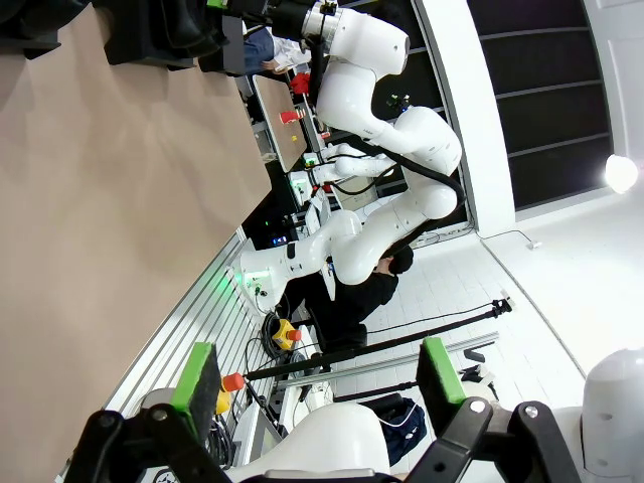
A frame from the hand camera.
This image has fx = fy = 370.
Which of the surface at x=549, y=148 and the surface at x=566, y=370 is at the greater distance from the camera? Answer in a sentence. Given the surface at x=549, y=148 and the surface at x=566, y=370, the farther one from the lens is the surface at x=549, y=148.
Figure out whether the surface at x=558, y=312 or the surface at x=43, y=236 is nearer the camera. Answer in a sentence. Depth-wise, of the surface at x=43, y=236 and the surface at x=558, y=312, the nearer is the surface at x=43, y=236.
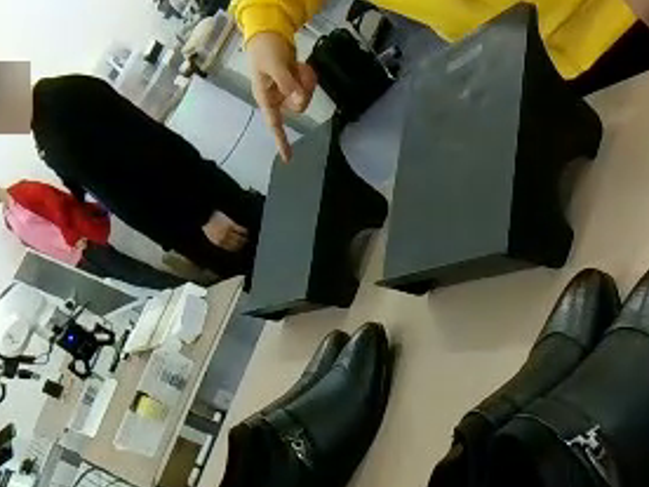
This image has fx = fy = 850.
Which of the surface at x=551, y=276 and the surface at x=182, y=351 is at the greater distance from the camera? Answer in a sentence. Given the surface at x=551, y=276 and the surface at x=182, y=351, the farther one from the lens is the surface at x=182, y=351.
Figure out whether the surface at x=252, y=309 or the surface at x=584, y=448 is nearer the camera. Answer in a sentence. Depth-wise, of the surface at x=584, y=448 and the surface at x=252, y=309, the nearer is the surface at x=584, y=448.
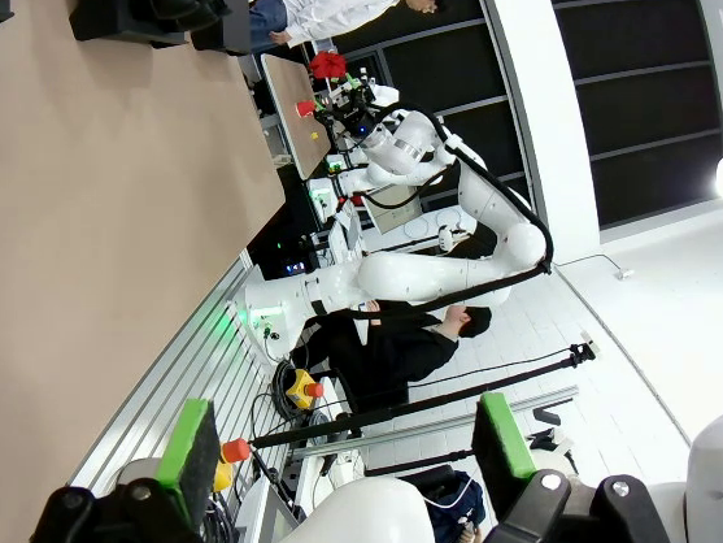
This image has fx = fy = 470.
Which of the surface at x=183, y=256 and the surface at x=403, y=92 is at the greater distance from the camera? Answer in a sentence. Given the surface at x=183, y=256 and the surface at x=403, y=92, the farther one from the lens is the surface at x=403, y=92.
Figure out whether the surface at x=678, y=318 or the surface at x=98, y=48 is nearer the camera. Answer in a sentence. Depth-wise, of the surface at x=98, y=48 and the surface at x=678, y=318, the nearer is the surface at x=98, y=48.
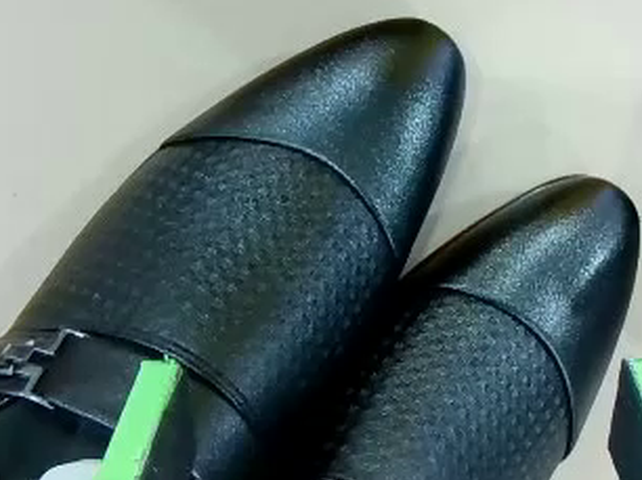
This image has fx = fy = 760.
Which of the surface at x=424, y=457 and the surface at x=51, y=204 is at the greater distance from the camera? Answer in a sentence. Given the surface at x=424, y=457 and the surface at x=51, y=204, the farther one from the lens is the surface at x=51, y=204.
Figure out whether the surface at x=112, y=292 or the surface at x=615, y=212 is nearer the camera. Answer in a sentence. Depth-wise, of the surface at x=615, y=212 and the surface at x=112, y=292, the nearer is the surface at x=112, y=292.
